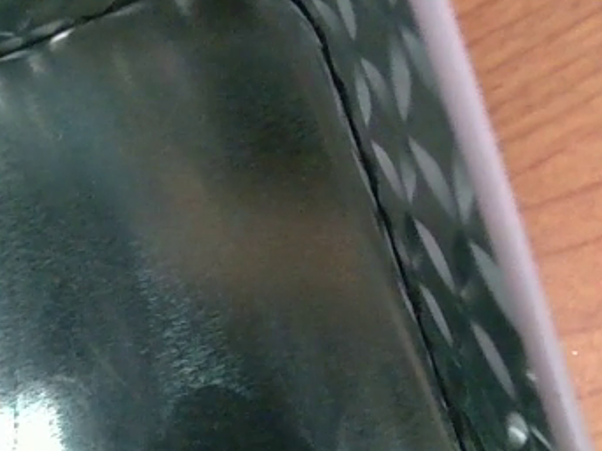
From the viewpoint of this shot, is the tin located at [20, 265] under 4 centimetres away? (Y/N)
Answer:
N
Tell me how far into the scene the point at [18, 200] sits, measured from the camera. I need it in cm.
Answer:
8.7 centimetres
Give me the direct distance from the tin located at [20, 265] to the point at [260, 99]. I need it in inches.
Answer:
1.5 inches
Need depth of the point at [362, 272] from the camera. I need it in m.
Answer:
0.092 metres
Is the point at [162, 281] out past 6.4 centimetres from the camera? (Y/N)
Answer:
Y
